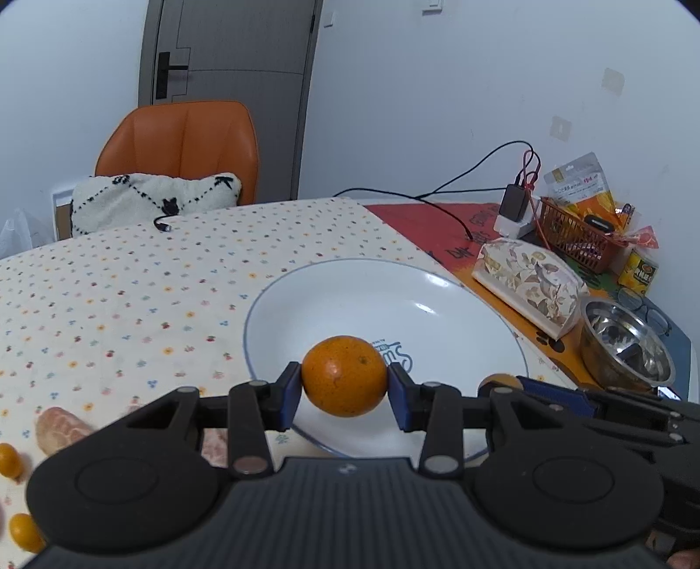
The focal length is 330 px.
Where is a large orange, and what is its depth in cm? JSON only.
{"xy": [344, 372], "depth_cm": 13.1}
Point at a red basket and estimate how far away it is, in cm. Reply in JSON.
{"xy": [574, 237], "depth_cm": 52.7}
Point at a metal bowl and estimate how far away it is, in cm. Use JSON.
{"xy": [618, 366], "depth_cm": 21.4}
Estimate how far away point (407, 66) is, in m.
0.920
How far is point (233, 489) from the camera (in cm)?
5.0
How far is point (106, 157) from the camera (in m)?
0.624
